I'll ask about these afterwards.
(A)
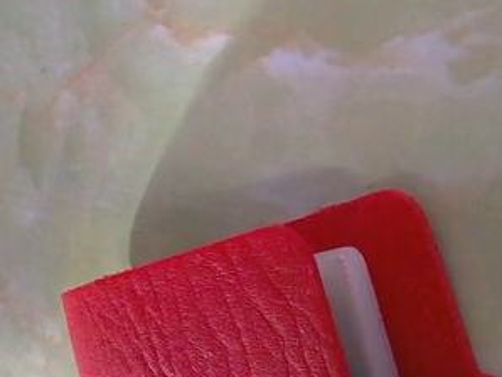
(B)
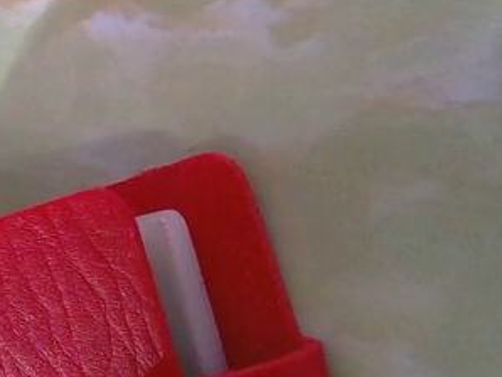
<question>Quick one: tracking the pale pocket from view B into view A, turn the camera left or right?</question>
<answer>right</answer>
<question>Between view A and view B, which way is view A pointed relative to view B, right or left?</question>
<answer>left</answer>
